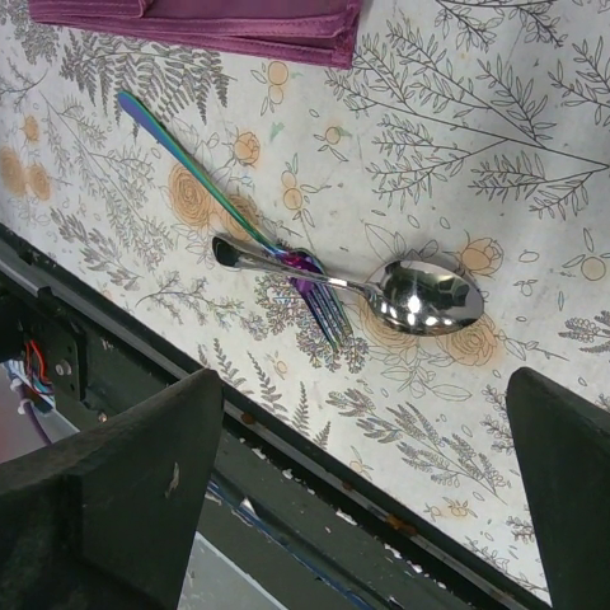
the spoon at (420, 298) distance from fingertips:
10.8 cm
the cloth at (296, 31) distance from fingertips:
18.0 cm
